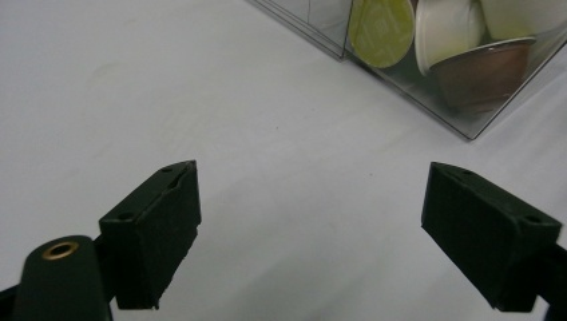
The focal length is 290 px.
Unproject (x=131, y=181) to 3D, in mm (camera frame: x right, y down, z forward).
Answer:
(-113, 15, 215)

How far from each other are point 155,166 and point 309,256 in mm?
134

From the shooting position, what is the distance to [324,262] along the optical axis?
7.34 inches

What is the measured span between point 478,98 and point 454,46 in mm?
47

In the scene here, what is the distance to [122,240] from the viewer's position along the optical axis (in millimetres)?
65

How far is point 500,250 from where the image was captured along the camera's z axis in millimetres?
68

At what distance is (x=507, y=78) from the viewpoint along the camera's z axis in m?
0.216

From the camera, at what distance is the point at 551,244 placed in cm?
6.4

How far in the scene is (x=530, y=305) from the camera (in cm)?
6.9

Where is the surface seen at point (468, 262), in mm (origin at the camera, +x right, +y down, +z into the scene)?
(50, 28, 78)

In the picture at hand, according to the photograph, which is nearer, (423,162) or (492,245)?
(492,245)

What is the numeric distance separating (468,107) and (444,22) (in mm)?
74

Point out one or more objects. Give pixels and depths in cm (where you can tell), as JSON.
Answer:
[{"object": "brown capsule", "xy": [482, 71], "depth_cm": 22.5}, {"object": "green capsule", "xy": [381, 31]}]

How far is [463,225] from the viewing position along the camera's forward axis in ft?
0.262

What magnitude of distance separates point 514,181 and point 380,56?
16.0cm

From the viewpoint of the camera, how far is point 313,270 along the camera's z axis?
0.183 meters

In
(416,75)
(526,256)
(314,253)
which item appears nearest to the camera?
(526,256)

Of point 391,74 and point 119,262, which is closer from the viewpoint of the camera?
point 119,262
